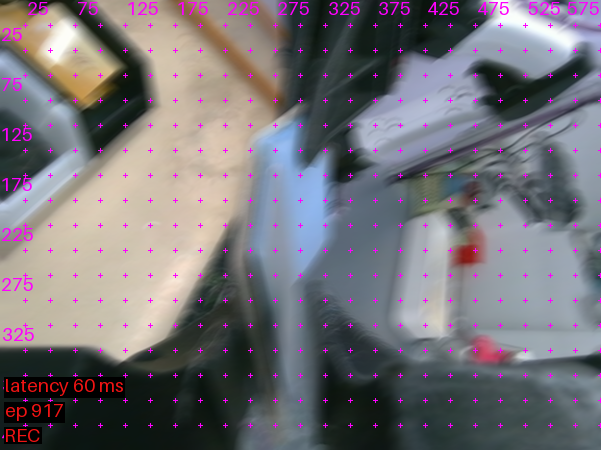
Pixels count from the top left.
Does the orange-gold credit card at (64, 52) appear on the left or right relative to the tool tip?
left

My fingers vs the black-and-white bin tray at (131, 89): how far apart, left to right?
left by 20.5 centimetres

